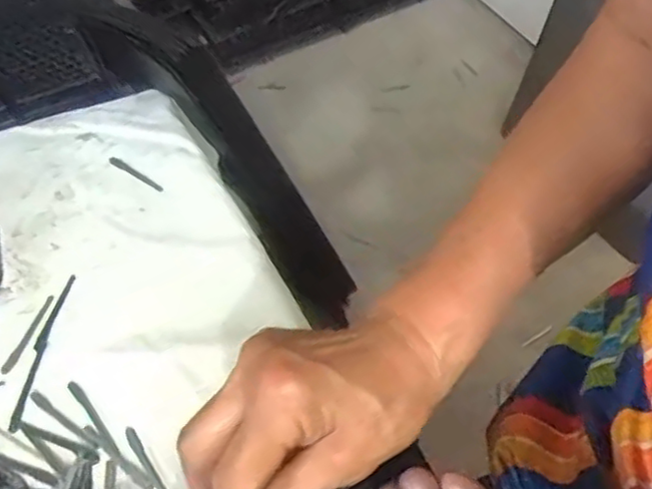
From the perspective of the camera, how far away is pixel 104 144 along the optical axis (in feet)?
2.086

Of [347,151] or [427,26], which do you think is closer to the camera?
[347,151]

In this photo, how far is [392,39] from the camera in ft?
5.429

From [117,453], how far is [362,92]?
124.4 cm

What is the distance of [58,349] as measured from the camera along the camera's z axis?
490mm

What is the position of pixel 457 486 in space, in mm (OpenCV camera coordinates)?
(54, 100, 280)

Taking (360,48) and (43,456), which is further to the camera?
(360,48)

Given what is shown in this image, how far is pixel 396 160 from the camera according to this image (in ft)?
4.555

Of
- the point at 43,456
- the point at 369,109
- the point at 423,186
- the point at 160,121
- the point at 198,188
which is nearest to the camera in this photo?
the point at 43,456

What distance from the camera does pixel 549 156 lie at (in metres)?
0.333

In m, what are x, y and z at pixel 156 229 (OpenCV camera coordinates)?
(-0.140, -0.012, 0.563)

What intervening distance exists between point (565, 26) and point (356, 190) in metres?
0.493

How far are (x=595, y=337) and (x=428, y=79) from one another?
117.8 centimetres

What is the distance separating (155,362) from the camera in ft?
1.556

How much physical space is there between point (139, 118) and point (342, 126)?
2.840 ft

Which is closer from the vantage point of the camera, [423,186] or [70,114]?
[70,114]

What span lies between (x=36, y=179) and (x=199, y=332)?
0.247 m

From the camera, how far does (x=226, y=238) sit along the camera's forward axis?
549 mm

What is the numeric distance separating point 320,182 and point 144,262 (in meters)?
0.839

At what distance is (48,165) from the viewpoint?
0.627 m

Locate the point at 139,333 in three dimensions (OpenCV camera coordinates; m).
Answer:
(-0.135, 0.064, 0.492)

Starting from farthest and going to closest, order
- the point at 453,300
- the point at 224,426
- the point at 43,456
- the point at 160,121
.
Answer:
the point at 160,121 > the point at 43,456 > the point at 453,300 > the point at 224,426

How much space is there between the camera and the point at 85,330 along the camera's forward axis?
1.620ft
